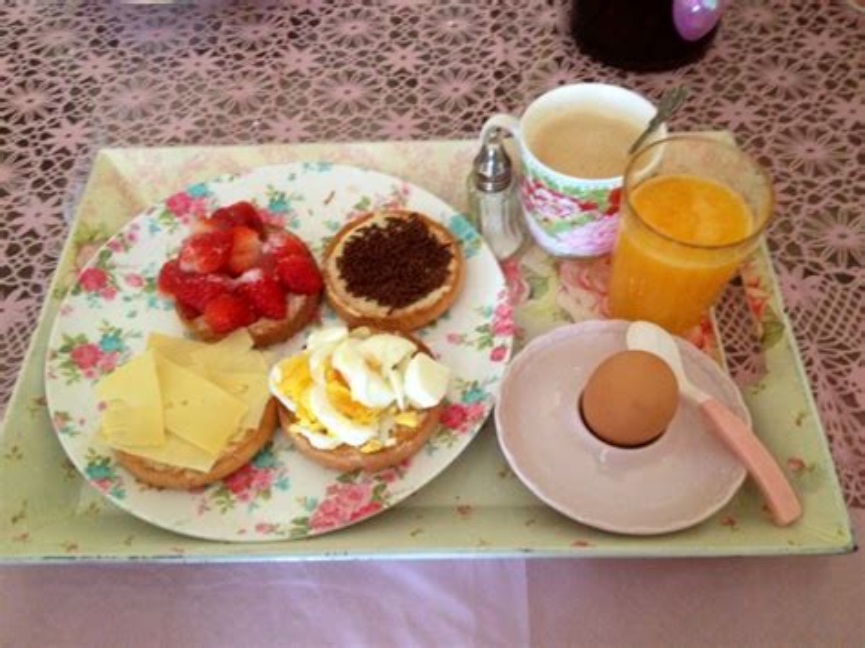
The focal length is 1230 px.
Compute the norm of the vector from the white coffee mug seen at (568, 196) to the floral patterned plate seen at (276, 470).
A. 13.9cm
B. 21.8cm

B.

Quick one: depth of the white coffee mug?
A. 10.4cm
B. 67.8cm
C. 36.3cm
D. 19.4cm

B.

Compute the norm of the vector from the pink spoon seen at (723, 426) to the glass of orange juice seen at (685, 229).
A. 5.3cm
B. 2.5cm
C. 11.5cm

C.

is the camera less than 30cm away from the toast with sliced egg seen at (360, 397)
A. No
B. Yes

A.

